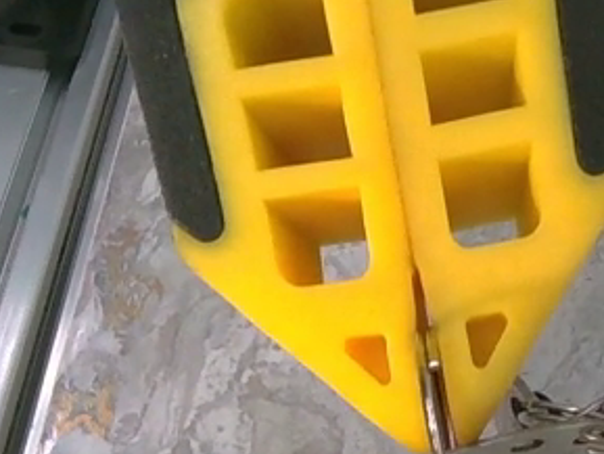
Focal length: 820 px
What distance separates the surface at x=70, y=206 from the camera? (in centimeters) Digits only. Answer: 29.2
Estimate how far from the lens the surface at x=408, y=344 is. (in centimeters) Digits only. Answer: 9.0
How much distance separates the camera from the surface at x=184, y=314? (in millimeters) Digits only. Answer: 271
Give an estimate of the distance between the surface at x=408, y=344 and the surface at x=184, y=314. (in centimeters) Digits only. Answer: 18.8
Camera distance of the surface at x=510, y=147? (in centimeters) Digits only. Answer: 8.6
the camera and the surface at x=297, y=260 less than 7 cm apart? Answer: nope
